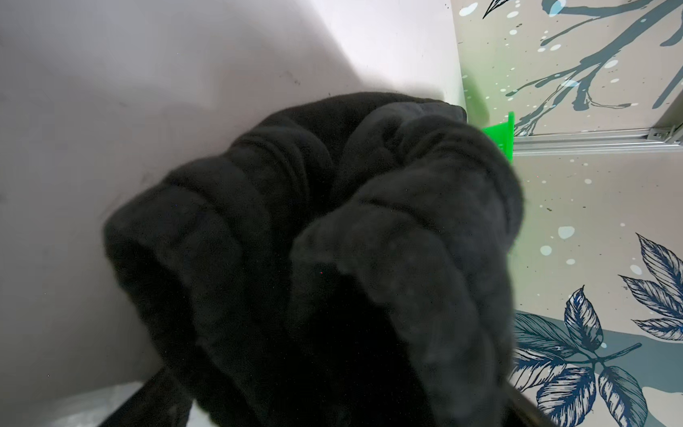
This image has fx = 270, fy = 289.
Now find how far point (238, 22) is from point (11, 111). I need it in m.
About 0.073 meters.
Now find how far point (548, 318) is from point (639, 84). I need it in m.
About 0.498 meters.
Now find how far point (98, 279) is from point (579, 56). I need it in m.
About 0.748 meters.
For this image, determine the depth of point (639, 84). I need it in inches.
It's about 22.4 inches away.
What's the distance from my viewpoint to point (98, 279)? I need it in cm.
Point (98, 279) sits about 6.9 centimeters away.
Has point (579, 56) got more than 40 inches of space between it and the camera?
nope
